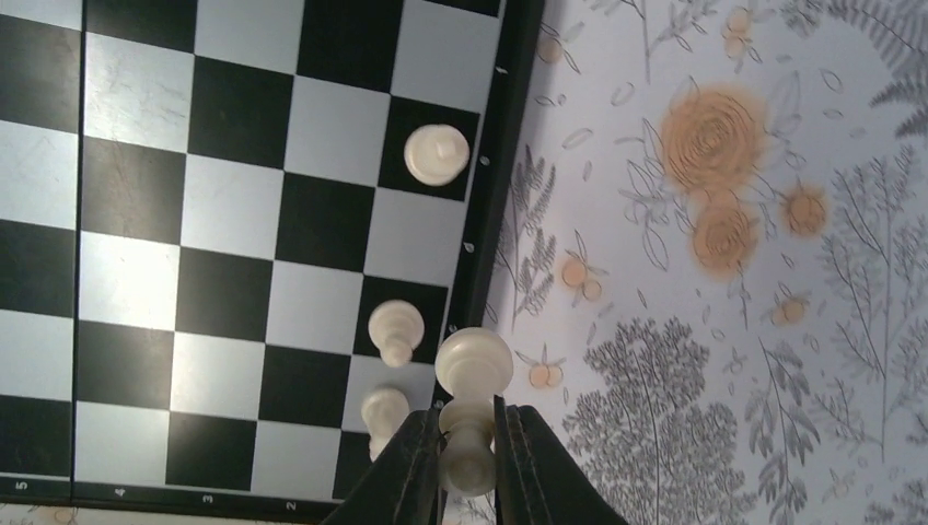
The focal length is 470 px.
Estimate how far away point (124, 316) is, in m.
0.16
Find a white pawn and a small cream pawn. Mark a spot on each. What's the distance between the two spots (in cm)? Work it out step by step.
White pawn: pixel (394, 325), depth ≈ 16.7 cm
Small cream pawn: pixel (475, 354), depth ≈ 11.3 cm
Difference in the image plane ≈ 2.8 cm
Depth difference = 16.7 - 11.3 = 5.4 cm
Distance = sqrt(difference in the image plane^2 + depth difference^2) = sqrt(2.8^2 + 5.4^2) = 6.1 cm
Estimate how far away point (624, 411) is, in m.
0.21
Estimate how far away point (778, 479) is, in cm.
23.3
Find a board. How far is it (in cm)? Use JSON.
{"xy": [220, 218], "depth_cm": 16.1}
